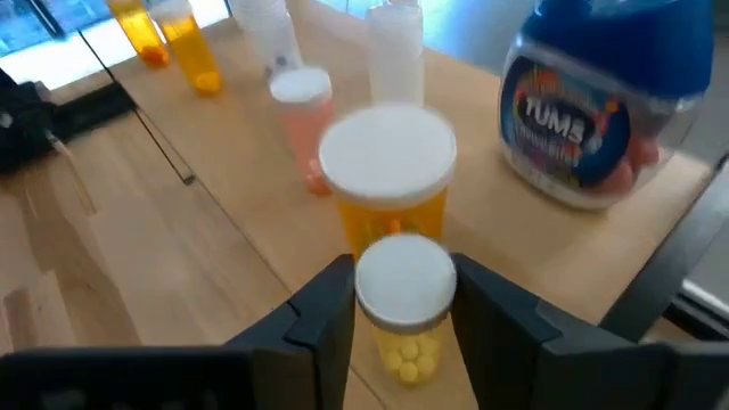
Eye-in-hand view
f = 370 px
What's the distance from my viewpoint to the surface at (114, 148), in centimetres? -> Looks like 48.3 centimetres.
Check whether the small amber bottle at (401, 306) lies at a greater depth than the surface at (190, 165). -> No.
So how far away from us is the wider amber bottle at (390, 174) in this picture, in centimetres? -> 11.1 centimetres.
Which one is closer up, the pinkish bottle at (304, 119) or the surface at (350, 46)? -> The pinkish bottle at (304, 119) is nearer.
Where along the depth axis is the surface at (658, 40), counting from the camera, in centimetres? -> I'd say 11.4 centimetres.
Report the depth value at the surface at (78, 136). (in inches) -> It's 20.0 inches away.
